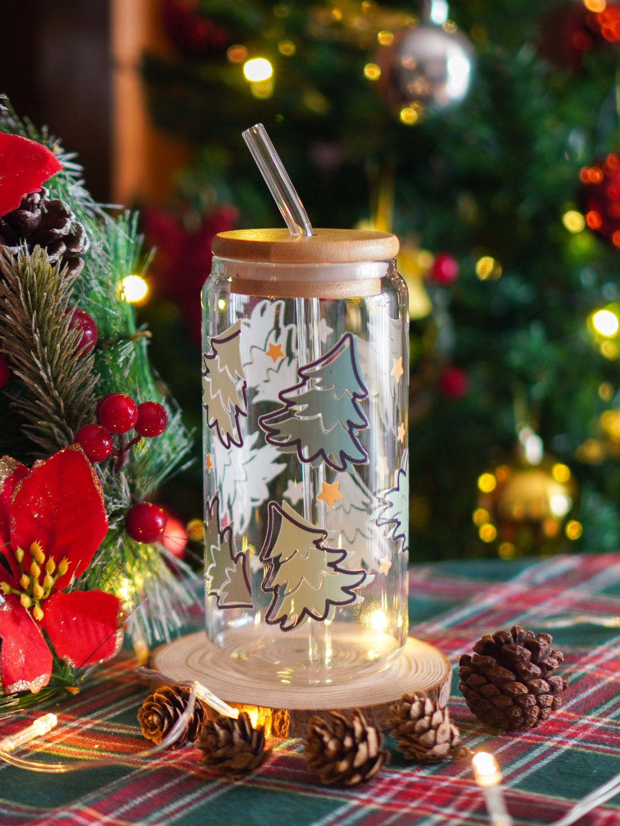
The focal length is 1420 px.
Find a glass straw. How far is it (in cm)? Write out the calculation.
Location: (305, 334)
Edges: (259, 123), (326, 664)
Size in the image = √((326 - 259)² + (664 - 123)²) = 545 px
True size ≈ 20.6 cm
Distance = focal length · true size / size in the image = 1420 · 20.6 / 545 = 53.7 cm
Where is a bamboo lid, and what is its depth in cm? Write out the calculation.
Location: (305, 246)
Edges: (212, 246), (398, 246)
Size in the image = 398 - 212 = 186 px
True size ≈ 6.7 cm
Distance = focal length · true size / size in the image = 1420 · 6.7 / 186 = 51.2 cm
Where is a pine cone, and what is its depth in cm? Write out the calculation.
Location: (512, 679)
Edges: (462, 693), (563, 661)
Size in the image = √((563 - 462)² + (693 - 661)²) = 106 px
True size ≈ 3.9 cm
Distance = focal length · true size / size in the image = 1420 · 3.9 / 106 = 52.2 cm
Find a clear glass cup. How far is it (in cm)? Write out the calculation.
Location: (305, 465)
Edges: (308, 683), (318, 230)
Size in the image = √((318 - 308)² + (683 - 230)²) = 453 px
True size ≈ 17.0 cm
Distance = focal length · true size / size in the image = 1420 · 17.0 / 453 = 53.3 cm
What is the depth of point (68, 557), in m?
0.51
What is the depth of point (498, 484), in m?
0.93
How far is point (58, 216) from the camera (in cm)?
52.2
